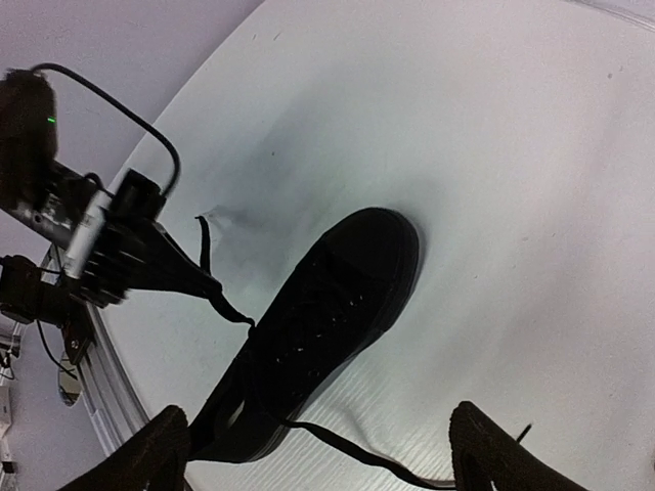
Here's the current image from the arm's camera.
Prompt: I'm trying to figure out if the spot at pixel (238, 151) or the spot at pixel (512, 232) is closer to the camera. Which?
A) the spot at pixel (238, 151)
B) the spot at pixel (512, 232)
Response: B)

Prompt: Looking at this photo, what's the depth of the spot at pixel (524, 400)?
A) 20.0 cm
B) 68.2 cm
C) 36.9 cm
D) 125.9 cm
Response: A)

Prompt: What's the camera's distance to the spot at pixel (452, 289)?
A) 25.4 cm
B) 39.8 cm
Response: A)

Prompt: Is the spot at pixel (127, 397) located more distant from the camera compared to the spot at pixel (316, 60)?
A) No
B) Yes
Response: A)

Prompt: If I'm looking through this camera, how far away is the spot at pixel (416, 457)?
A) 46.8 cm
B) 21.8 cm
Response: B)

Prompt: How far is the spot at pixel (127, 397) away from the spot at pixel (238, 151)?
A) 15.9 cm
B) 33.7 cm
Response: B)

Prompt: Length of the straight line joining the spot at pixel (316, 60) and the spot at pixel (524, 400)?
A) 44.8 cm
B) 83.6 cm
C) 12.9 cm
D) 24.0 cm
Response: A)

